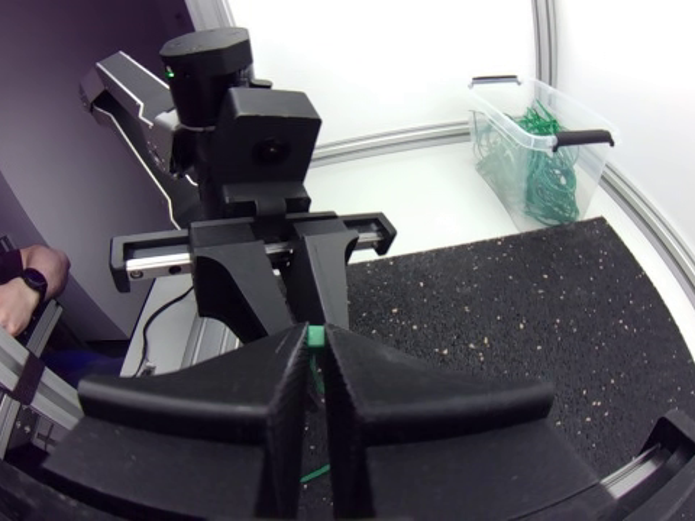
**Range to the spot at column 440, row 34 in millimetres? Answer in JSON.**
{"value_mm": 571}

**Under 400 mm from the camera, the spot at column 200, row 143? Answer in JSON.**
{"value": true}

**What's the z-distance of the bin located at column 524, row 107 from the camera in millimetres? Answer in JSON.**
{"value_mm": 553}

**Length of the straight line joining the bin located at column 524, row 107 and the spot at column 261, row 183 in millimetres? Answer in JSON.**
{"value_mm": 630}

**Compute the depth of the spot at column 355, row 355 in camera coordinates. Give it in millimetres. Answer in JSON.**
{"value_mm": 71}

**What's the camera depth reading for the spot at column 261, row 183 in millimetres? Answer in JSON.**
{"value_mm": 162}

